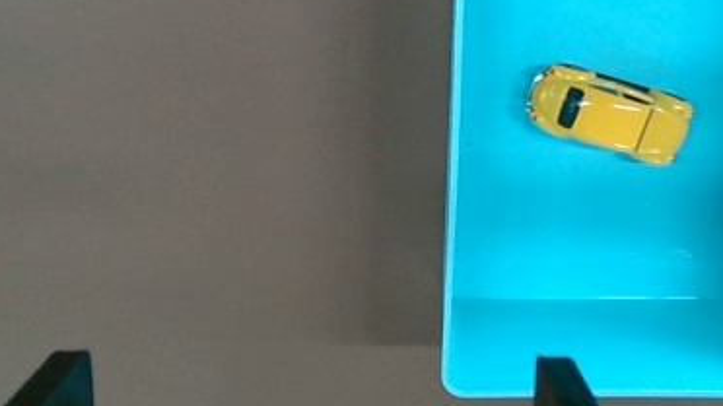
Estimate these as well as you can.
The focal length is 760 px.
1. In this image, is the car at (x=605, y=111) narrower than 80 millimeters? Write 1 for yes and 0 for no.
1
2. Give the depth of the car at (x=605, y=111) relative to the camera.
475 millimeters
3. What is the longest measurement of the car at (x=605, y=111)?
102 millimeters
